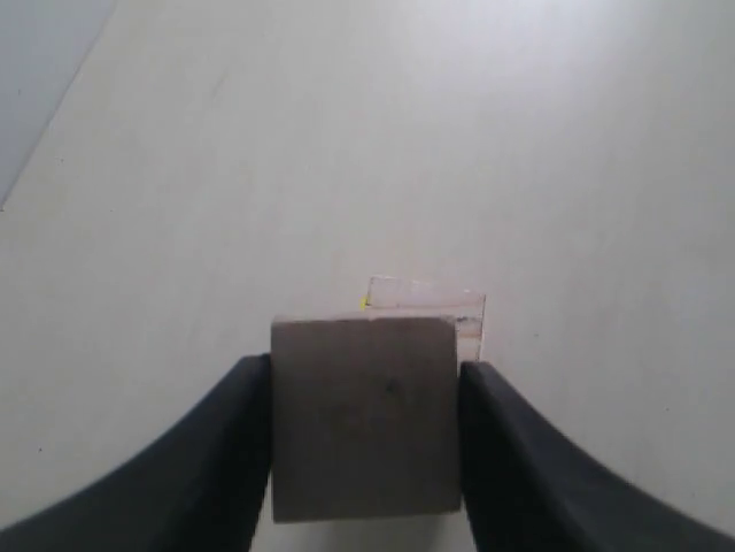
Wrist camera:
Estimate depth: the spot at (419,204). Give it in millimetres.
Approx. 465 millimetres.
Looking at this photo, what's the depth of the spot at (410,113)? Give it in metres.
Approx. 0.501 metres.
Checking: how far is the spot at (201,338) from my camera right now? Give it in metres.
Approx. 0.429 metres.
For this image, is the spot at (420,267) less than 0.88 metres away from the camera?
Yes.
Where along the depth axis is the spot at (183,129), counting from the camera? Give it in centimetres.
Approx. 50.6 centimetres.
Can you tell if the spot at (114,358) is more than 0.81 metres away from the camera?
No.
